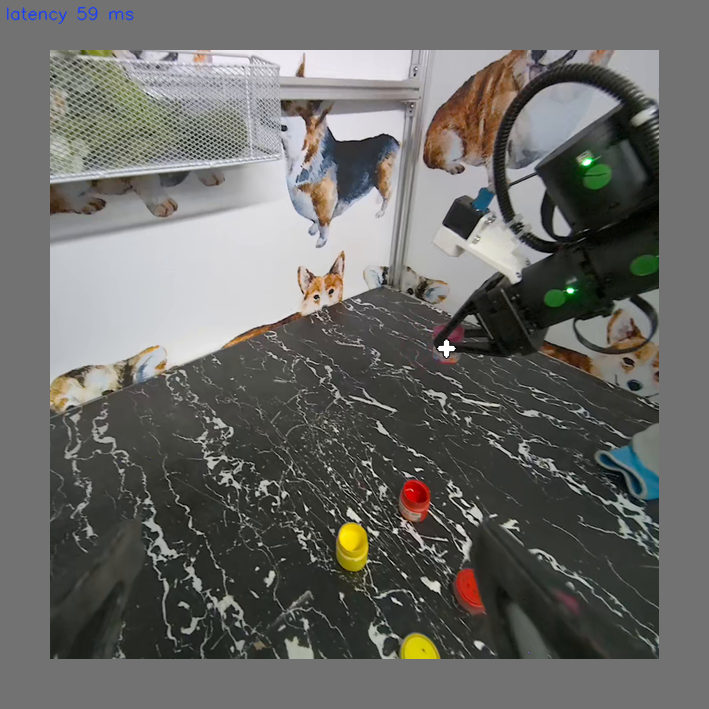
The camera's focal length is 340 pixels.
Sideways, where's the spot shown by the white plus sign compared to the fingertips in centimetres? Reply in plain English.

The off-center distance of the spot shown by the white plus sign from the gripper centerline is 15 cm to the right.

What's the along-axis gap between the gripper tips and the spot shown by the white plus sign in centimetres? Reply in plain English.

The axial distance from the jaws to the spot shown by the white plus sign is 27 cm.

